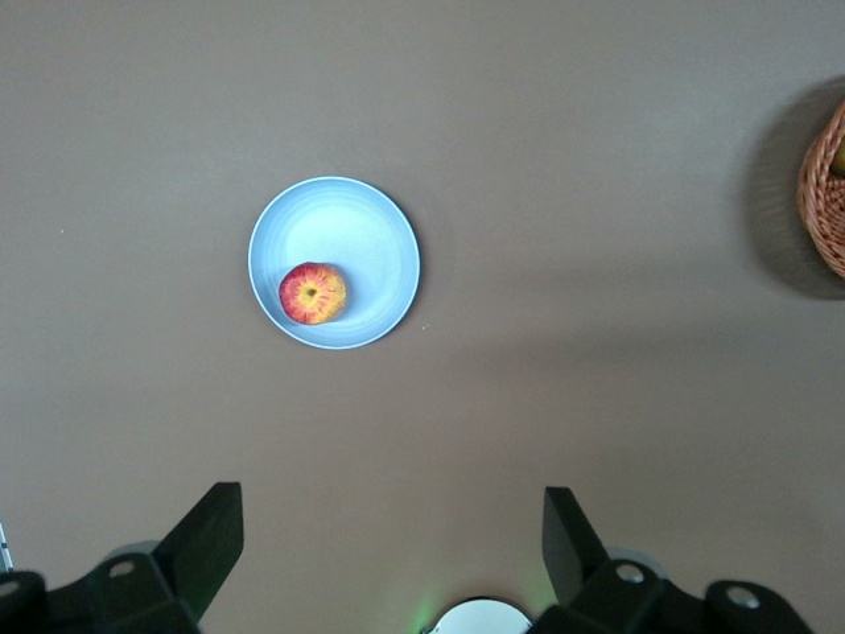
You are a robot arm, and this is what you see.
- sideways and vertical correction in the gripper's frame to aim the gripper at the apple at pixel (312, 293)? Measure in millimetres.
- Go 116 millimetres left and 59 millimetres up.
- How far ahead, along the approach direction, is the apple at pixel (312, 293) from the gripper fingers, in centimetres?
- About 40.5 centimetres along the axis.
